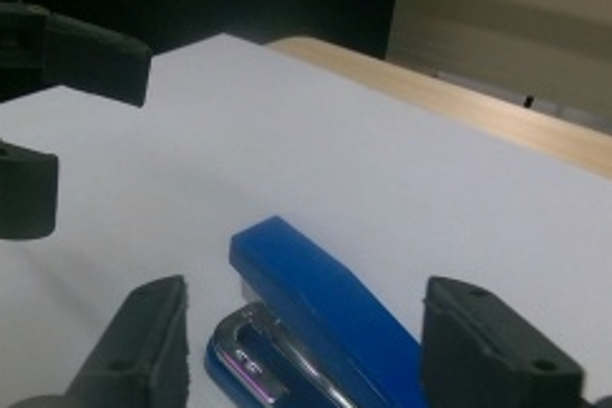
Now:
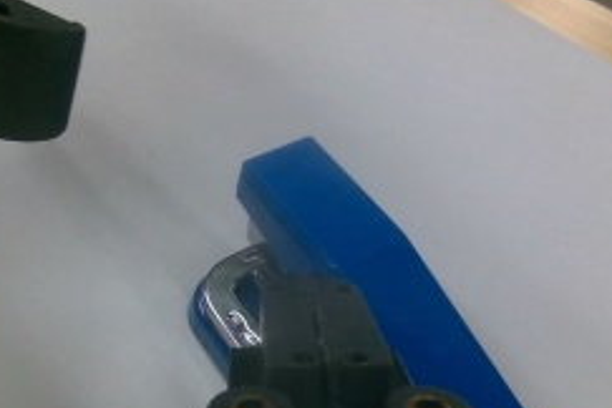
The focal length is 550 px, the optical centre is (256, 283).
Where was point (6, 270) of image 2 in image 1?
[59, 350]
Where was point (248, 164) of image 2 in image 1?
[234, 238]
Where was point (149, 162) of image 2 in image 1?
[161, 261]
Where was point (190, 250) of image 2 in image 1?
[200, 320]
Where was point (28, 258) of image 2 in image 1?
[75, 339]
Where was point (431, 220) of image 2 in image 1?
[387, 276]
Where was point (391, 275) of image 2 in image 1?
[343, 296]
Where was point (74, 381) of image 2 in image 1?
out of view
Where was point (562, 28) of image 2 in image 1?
[480, 127]
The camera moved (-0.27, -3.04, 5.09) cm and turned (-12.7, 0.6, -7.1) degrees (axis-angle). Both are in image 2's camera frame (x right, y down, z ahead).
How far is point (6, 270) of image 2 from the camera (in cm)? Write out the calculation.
Same point in image 1: (59, 350)
Lens distortion: small
With the camera's turn undone = (59, 350) rotated by (12.7, -0.6, 7.1) degrees = (53, 202)
Parallax in y = 202 - 270 = -68 px
Pixels from centre = 202 - 283 = -81 px
Depth = (focal length * move down - pixels from centre * move ahead) / parallax = (550 * (-3.04) - (-81) * 5.09) / (-68) = (-1672 - (-412.29)) / (-68) = -1259.71 / (-68) = 18.5 cm
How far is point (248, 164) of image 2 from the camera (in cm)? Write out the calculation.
Same point in image 1: (234, 238)
Lens distortion: small
With the camera's turn undone = (234, 238) rotated by (12.7, -0.6, 7.1) degrees = (241, 108)
Parallax in y = 108 - 164 = -56 px
Pixels from centre = 108 - 283 = -175 px
Depth = (focal length * move down - pixels from centre * move ahead) / parallax = (550 * (-3.04) - (-175) * 5.09) / (-56) = (-1672 - (-890.75)) / (-56) = -781.25 / (-56) = 14.0 cm
